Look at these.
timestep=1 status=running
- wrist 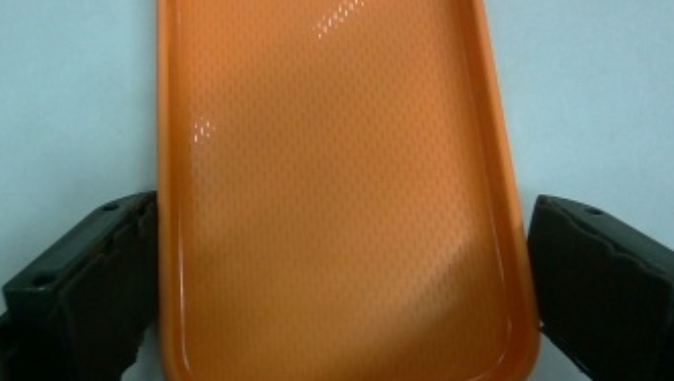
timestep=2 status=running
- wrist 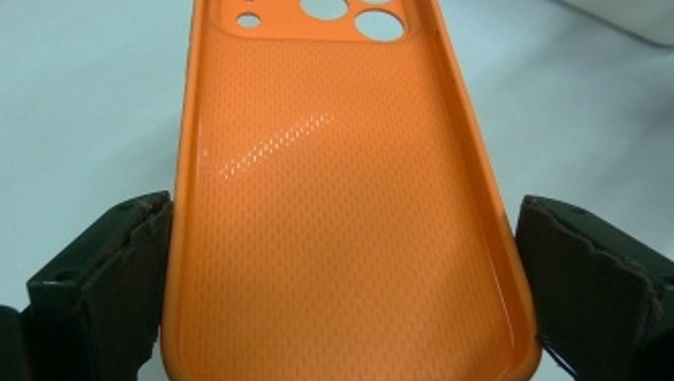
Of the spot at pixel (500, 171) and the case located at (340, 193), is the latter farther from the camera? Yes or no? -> no
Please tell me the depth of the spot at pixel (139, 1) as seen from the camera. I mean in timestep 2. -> ~30.2 cm
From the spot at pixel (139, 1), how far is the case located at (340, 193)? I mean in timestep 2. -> ~27.7 cm
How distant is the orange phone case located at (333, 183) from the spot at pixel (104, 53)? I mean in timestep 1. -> ~6.9 cm
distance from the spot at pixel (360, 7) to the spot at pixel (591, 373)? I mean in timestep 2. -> ~12.1 cm
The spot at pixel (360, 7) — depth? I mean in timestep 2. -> ~14.6 cm
